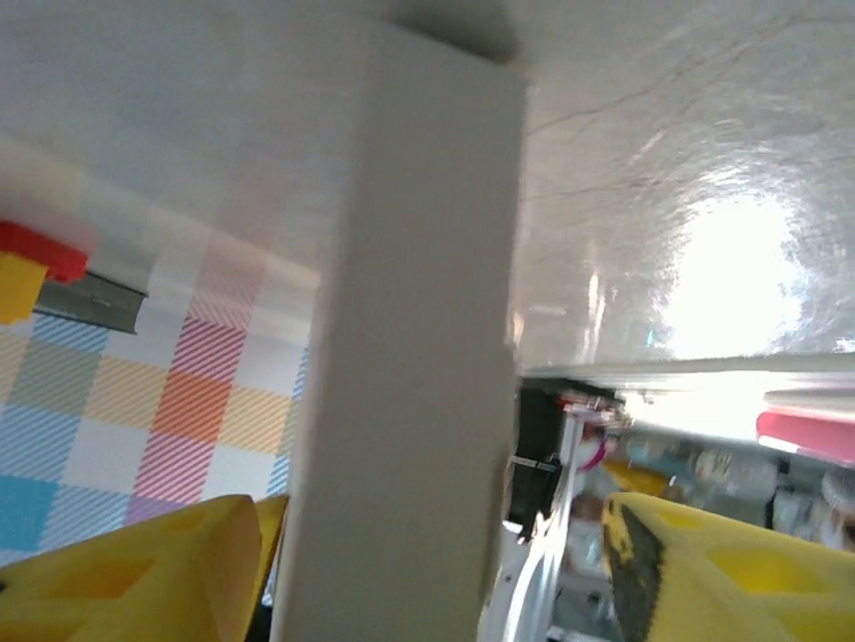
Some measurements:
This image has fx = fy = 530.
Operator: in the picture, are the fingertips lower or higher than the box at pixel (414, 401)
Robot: Lower
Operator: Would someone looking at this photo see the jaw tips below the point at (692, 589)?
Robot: Nope
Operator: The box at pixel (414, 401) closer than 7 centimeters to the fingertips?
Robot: Yep
